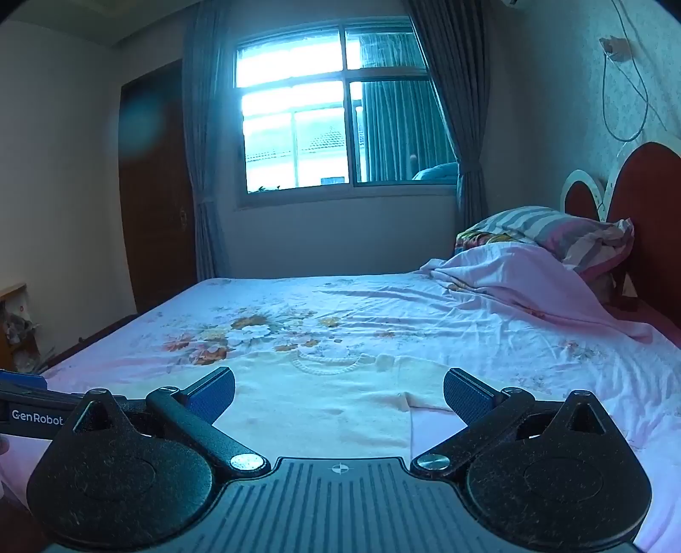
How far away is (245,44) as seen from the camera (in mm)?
1962

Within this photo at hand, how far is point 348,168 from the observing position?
87.96 inches

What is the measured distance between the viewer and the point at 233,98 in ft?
6.773

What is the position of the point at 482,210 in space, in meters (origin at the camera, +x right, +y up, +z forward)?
(0.956, 0.561, 1.955)

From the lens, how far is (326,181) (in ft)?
7.588

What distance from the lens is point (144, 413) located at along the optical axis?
74mm

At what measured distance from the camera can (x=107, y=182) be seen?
223.7 cm

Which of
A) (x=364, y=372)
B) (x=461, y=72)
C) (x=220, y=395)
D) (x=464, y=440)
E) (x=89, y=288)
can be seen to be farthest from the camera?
(x=89, y=288)

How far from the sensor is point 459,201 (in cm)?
199.1

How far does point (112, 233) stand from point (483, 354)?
10.087ft

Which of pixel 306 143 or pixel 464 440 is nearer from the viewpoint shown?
pixel 464 440

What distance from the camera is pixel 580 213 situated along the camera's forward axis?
45.40 inches

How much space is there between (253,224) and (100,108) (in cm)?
205.7

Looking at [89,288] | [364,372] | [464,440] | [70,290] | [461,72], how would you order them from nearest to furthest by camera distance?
[464,440], [364,372], [461,72], [70,290], [89,288]

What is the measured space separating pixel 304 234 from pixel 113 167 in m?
2.039

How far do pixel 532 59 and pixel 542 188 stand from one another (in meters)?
0.880

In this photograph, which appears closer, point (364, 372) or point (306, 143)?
point (364, 372)

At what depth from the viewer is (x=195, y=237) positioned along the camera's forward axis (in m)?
2.315

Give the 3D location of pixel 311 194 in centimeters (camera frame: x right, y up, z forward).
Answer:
(-21.4, 72.2, 222.8)

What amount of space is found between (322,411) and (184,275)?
7.554 ft

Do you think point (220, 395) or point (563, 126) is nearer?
point (220, 395)

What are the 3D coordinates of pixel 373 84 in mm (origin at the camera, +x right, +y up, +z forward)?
(250, 1618, 2072)

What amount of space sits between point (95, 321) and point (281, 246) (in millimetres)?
1854
